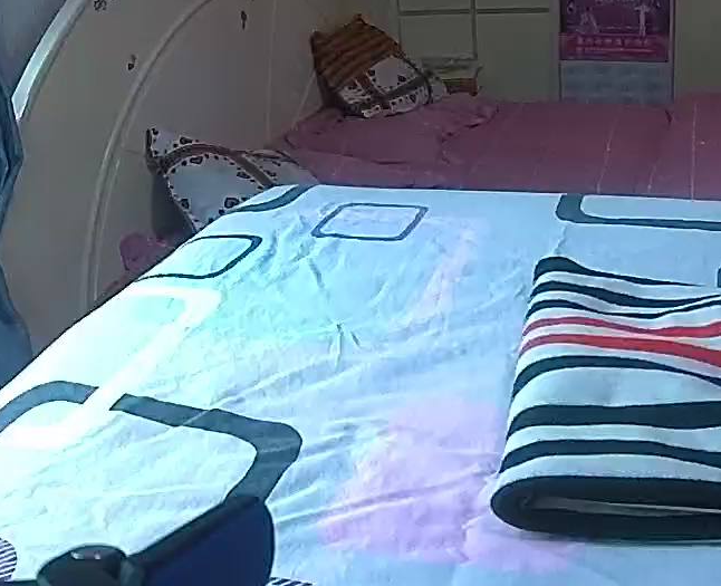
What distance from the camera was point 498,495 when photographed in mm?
435

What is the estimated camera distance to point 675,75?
263.5 cm

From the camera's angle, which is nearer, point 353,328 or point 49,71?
point 353,328

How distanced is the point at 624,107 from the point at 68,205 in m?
1.565

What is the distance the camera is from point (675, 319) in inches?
21.58

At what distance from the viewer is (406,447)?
1.730 feet

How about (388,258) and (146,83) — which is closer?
(388,258)

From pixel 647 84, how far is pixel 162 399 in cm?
249.7

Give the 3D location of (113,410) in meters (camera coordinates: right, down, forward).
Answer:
(-0.184, 0.083, 0.587)

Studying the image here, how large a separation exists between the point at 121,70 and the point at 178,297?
0.794 meters

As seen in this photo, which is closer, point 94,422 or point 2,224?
point 94,422

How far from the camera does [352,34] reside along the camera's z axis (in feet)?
7.398

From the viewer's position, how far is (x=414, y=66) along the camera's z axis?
7.509 ft

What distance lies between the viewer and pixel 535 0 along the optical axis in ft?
8.831

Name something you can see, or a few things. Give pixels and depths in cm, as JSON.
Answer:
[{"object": "cream headboard", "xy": [178, 54], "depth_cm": 155.2}, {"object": "folded striped garment", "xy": [685, 415], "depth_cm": 45.0}, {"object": "pink sheet", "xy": [680, 147], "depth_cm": 175.4}, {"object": "bed", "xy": [143, 443], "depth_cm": 55.0}]

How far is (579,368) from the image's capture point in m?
0.499

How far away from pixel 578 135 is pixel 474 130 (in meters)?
0.284

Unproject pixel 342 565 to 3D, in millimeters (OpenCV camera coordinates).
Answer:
(-14, 147, 436)
